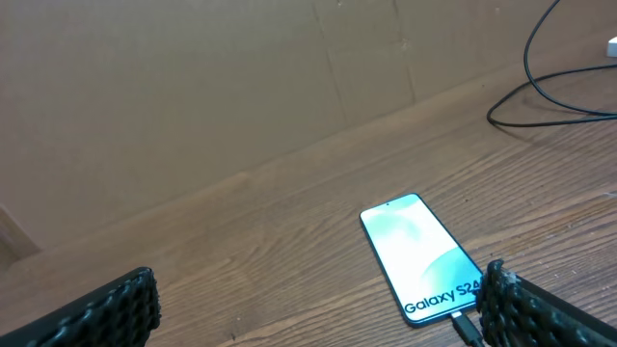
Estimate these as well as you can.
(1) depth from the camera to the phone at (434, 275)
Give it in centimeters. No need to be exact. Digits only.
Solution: 28
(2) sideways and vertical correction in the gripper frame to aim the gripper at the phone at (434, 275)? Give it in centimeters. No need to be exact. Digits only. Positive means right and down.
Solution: [11, 13]
